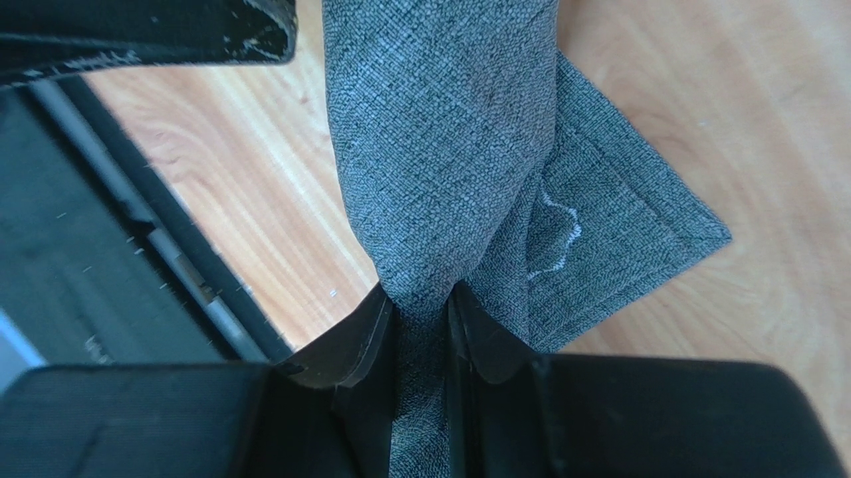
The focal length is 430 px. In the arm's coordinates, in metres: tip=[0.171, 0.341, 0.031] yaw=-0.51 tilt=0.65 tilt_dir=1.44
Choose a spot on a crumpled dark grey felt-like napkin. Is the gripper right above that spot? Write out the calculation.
Crumpled dark grey felt-like napkin: at (439, 129)
Spot straight below the gripper: (431, 269)
Offset right in the picture ≈ 0.015 m
Offset up in the picture ≈ 0.054 m
Picture right, in the arm's axes = (cos(yaw), sin(yaw)) = (cos(-0.51), sin(-0.51)) = (0.873, -0.488)
Picture up, in the arm's axes = (-sin(yaw), cos(yaw)) = (0.488, 0.873)
Move = offset right · picture right + offset up · picture up = 0.015 · (0.873, -0.488) + 0.054 · (0.488, 0.873) = (0.039, 0.040) m
New position = tip + move = (0.171, 0.341) + (0.039, 0.040) = (0.210, 0.381) m
Distance to move = √(0.039² + 0.040²) = 0.056 m
Lined up (within 0.02 m)? 0.056 ≥ 0.02, so no
